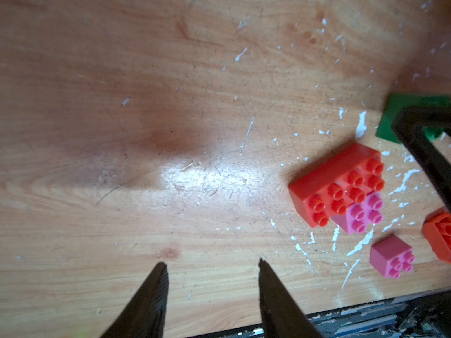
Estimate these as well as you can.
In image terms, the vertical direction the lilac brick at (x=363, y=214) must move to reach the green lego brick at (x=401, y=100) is up.
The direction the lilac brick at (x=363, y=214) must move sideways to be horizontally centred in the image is left.
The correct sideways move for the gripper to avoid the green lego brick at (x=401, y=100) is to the left.
